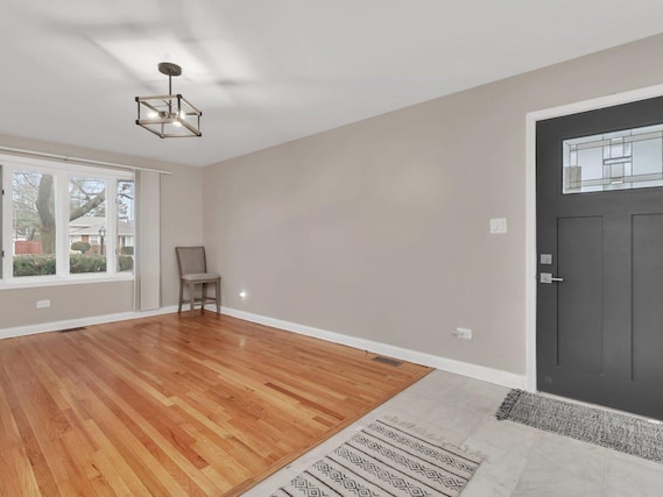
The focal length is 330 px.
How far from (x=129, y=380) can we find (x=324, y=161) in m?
3.06

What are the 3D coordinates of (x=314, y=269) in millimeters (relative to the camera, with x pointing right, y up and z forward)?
(-229, -267, 4225)

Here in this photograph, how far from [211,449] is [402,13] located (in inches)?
112

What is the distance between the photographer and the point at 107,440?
6.52 feet

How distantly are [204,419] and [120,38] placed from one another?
2634mm

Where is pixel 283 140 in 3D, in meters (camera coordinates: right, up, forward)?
(-0.65, 1.45, 4.45)

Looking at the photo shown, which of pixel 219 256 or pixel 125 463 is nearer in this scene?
pixel 125 463

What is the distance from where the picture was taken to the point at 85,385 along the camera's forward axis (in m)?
2.72

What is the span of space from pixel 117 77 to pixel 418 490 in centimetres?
354

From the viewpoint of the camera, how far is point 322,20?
207cm

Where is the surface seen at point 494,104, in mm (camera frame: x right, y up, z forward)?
(1389, 1235, 2913)

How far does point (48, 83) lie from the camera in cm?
273

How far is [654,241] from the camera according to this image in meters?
2.34

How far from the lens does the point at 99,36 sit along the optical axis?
2137mm

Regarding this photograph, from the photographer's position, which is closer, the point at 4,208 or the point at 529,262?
the point at 529,262

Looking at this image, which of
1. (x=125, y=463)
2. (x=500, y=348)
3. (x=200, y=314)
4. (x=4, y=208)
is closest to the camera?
(x=125, y=463)

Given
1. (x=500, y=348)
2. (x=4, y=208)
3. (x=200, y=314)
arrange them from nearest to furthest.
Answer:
(x=500, y=348)
(x=4, y=208)
(x=200, y=314)

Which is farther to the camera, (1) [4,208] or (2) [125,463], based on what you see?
(1) [4,208]

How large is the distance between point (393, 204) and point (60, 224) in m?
4.52

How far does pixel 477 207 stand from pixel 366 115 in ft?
5.08

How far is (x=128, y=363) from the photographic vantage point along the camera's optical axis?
324 centimetres

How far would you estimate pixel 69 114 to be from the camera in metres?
3.42

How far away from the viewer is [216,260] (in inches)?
223
